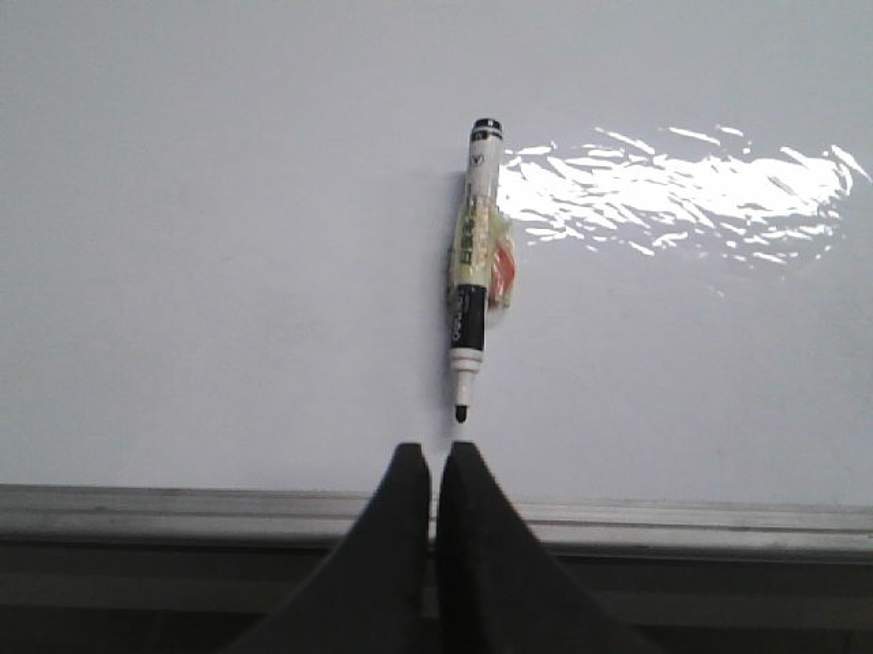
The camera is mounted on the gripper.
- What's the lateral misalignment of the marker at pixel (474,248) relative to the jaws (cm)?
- Taken left-right from the claw, the marker at pixel (474,248) is located 2cm right.
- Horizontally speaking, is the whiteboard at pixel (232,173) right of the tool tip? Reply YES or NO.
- NO
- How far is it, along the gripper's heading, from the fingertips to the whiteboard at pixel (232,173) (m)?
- Moving straight along its axis, the tool tip reaches the level of the whiteboard at pixel (232,173) after 0.23m.
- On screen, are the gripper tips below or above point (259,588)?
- The gripper tips appear above point (259,588) in the shot.
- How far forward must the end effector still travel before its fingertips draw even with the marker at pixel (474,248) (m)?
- Projected onto the approach axis, the distance from the fingertips to the marker at pixel (474,248) comes to 0.18m.
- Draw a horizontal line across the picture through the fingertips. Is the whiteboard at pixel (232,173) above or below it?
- The whiteboard at pixel (232,173) appears above the fingertips in the picture.
